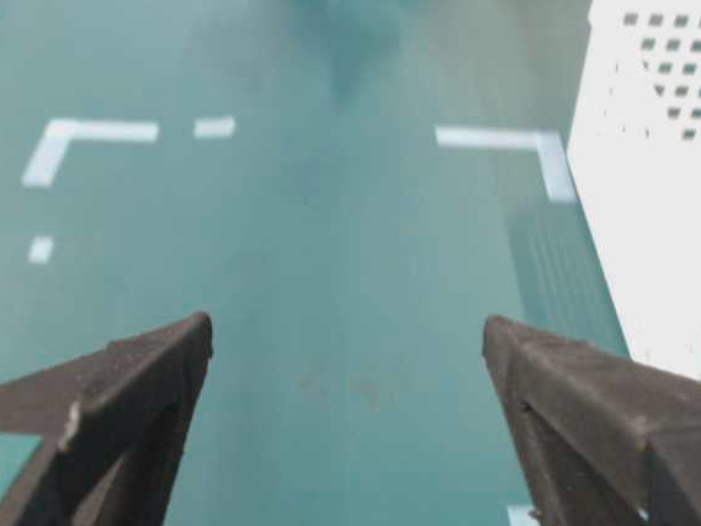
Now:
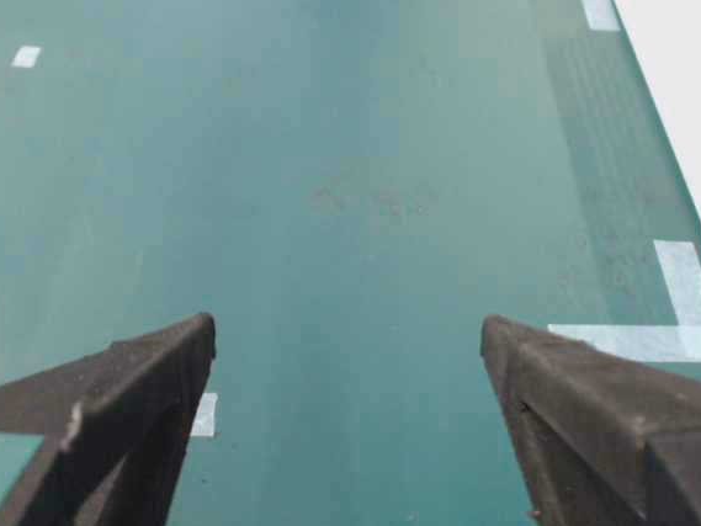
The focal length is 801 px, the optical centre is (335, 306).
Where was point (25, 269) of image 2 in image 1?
hidden
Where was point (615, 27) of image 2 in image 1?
[572, 199]
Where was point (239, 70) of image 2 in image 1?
[232, 258]
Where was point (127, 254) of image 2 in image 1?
hidden
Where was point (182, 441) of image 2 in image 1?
on the gripper
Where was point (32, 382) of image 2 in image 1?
on the gripper
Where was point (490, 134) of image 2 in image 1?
[459, 317]
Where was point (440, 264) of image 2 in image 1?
[414, 455]
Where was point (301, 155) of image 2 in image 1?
[289, 346]
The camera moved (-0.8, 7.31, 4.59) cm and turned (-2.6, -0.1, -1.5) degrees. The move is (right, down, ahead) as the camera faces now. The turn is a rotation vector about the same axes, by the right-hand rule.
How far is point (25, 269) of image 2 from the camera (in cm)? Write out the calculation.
In image 1: hidden, so can't triangulate
Depth by eye ≈ 32.9 cm
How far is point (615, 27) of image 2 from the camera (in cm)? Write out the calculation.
In image 1: (572, 199)
Lens distortion: small
Corrected for the turn = (572, 199) rotated by (2.6, 0.1, 1.5) degrees = (578, 168)
Parallax in y = 168 - 27 = 141 px
Pixels from centre = 168 - 306 = -138 px
Depth = (focal length · move down - pixels from centre · move ahead) / parallax = (801 · 7.31 - (-138) · 4.59) / 141 = (5855.31 - (-633.42)) / 141 = 6488.73 / 141 = 46.0 cm
